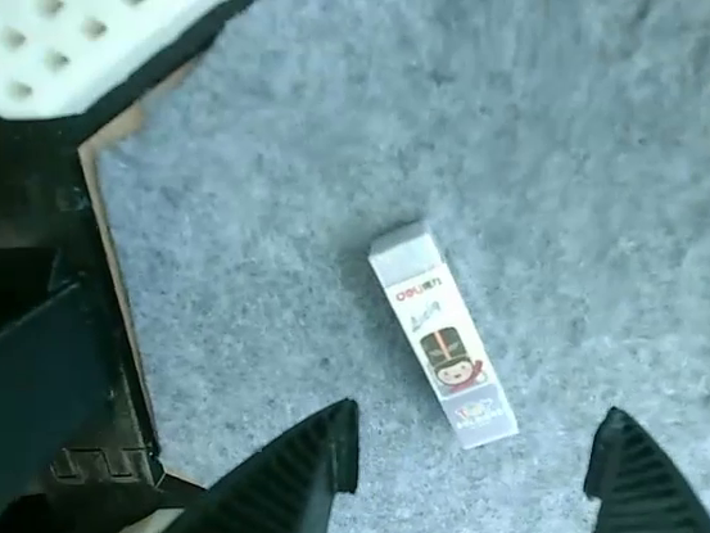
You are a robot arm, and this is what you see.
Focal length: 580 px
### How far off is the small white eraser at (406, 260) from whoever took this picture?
0.140 meters

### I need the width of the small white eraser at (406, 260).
0.017 meters

